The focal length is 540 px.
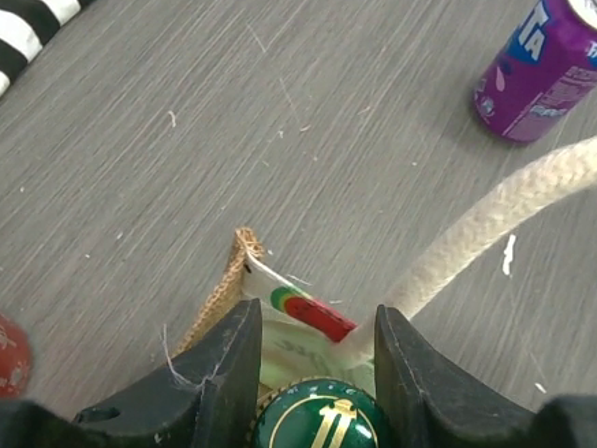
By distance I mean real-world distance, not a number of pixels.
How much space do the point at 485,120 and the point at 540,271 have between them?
0.381ft

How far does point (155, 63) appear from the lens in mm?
376

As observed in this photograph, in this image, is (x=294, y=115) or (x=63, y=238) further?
(x=294, y=115)

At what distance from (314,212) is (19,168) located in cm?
18.2

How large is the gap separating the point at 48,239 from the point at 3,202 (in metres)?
0.035

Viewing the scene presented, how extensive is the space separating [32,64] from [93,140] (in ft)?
0.222

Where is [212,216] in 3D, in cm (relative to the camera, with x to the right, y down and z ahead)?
(-5.3, -0.4, 34.0)

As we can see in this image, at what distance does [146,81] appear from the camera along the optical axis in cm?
37.0

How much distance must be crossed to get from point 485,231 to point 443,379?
4.1cm

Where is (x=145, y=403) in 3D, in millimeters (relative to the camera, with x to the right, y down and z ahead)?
(-23, 27, 79)

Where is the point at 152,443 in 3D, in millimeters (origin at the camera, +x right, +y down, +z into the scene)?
(-15, 23, 55)

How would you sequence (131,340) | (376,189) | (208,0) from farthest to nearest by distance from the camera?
(208,0), (376,189), (131,340)

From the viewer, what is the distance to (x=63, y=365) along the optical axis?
0.292 m

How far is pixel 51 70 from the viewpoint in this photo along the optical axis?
1.183 feet

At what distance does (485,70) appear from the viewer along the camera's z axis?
16.78 inches

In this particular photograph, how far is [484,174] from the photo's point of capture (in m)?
0.388

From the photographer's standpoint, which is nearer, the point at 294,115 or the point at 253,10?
the point at 294,115

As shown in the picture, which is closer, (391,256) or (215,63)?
(391,256)

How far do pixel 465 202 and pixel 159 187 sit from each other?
0.682 ft

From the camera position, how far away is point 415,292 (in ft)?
0.456

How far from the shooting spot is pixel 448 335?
13.17 inches

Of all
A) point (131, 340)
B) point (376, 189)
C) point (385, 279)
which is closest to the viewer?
point (131, 340)

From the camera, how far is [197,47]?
38.8 centimetres
